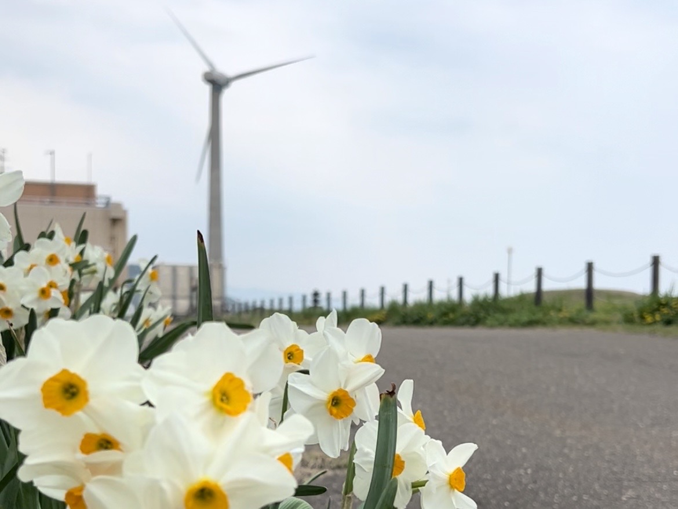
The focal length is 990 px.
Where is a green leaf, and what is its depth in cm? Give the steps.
Pixel: (203, 284)
Edge pixels: (201, 233), (206, 321)
Size in the image = sqrt((206 - 201)^2 + (321 - 233)^2) = 88 px
Actual size ≈ 5.0 cm
Distance = focal length * actual size / size in the image = 990 * 5.0 / 88 = 56.2 cm
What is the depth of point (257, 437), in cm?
52.3
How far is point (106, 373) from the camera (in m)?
0.53
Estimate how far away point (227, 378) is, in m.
0.53
